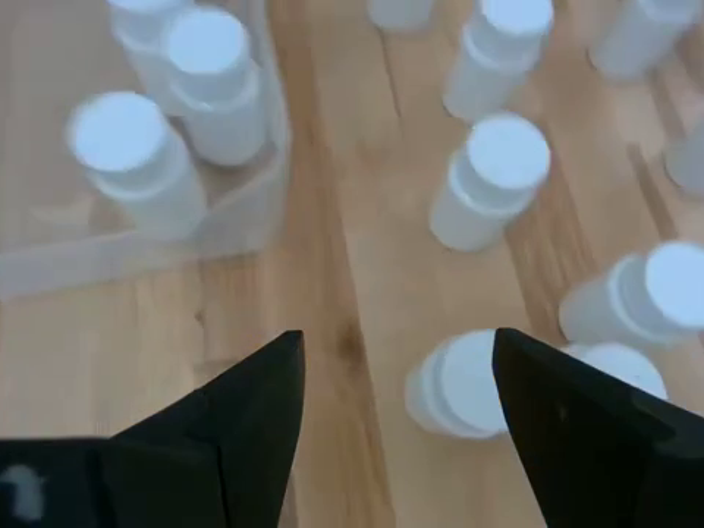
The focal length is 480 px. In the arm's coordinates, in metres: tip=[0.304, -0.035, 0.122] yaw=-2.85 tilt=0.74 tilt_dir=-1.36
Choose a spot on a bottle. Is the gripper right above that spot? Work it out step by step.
Bottle: pixel (464, 385)
Where the gripper would land: (365, 408)
Error right in the picture ≈ 0.028 m
Error up in the picture ≈ 0.001 m
Picture right, in the arm's axes = (cos(yaw), sin(yaw)) = (cos(-2.85), sin(-2.85)) = (-0.958, -0.287)
Picture up, in the arm's axes = (-sin(yaw), cos(yaw)) = (0.287, -0.958)
Move = error right * picture right + error up * picture up = 0.028 * (-0.958, -0.287) + 0.001 * (0.287, -0.958) = (-0.027, -0.009) m
Goal = tip + move = (0.304, -0.035) + (-0.027, -0.009) = (0.277, -0.044) m
Length of the move = sqrt((-0.027)^2 + (-0.009)^2) = 0.028 m
Lined up (within 0.02 m)? 0.028 >= 0.02, so no
